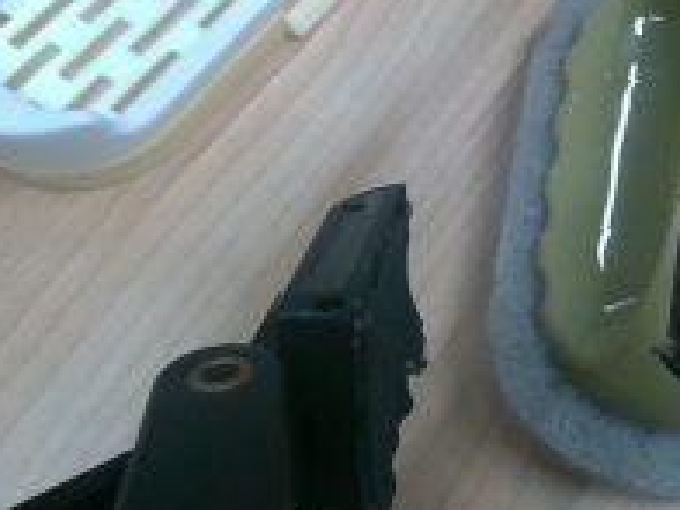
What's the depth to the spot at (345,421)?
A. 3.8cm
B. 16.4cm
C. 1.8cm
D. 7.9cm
D.
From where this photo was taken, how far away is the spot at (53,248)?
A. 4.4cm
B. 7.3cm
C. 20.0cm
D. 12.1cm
C.
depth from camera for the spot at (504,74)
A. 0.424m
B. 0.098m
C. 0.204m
C.
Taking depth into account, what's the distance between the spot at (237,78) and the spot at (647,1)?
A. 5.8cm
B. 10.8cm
B.
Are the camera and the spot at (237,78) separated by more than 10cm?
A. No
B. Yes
B.
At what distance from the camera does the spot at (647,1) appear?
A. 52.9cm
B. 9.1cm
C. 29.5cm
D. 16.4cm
D.
